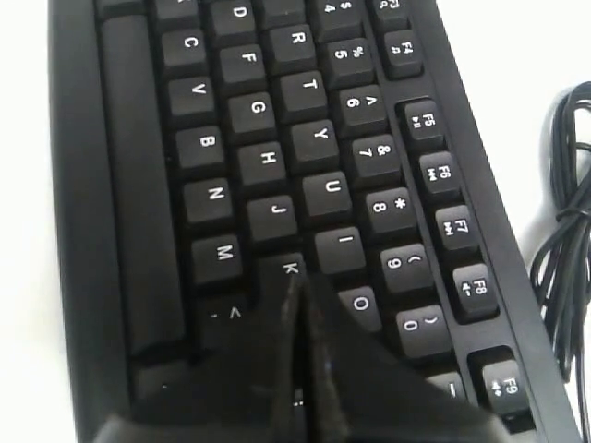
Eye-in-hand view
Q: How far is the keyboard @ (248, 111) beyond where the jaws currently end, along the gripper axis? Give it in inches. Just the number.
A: 2.3
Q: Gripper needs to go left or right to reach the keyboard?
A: left
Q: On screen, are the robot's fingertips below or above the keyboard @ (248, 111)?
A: below
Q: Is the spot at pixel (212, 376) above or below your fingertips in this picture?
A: below
